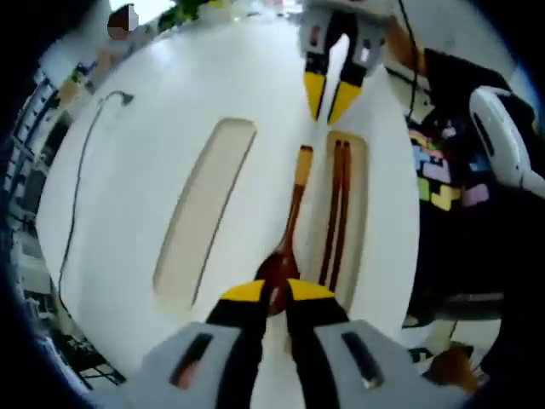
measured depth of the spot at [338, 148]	0.203 m
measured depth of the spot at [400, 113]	0.236 m
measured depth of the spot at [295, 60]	0.282 m
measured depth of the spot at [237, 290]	0.090 m
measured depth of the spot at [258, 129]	0.216 m
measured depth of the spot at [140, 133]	0.227 m
